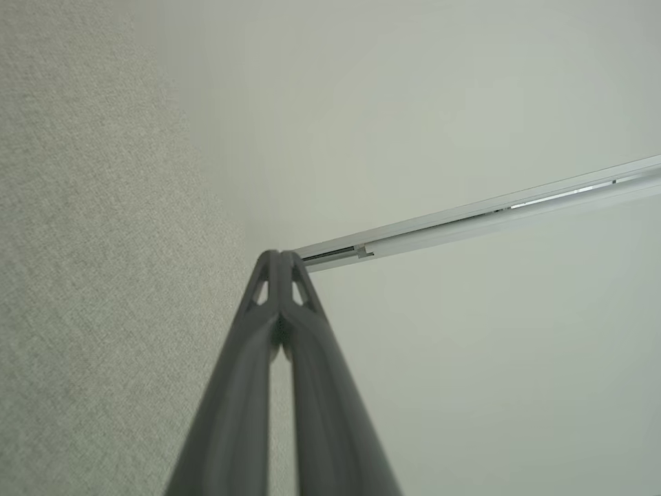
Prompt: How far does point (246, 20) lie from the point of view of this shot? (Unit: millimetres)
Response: 527

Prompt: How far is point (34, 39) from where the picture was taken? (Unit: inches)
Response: 6.7

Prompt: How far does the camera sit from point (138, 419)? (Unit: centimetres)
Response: 17.8

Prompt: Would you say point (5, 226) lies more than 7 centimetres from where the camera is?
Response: yep

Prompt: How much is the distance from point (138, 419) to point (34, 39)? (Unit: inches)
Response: 9.0

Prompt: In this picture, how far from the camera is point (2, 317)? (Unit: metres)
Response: 0.123

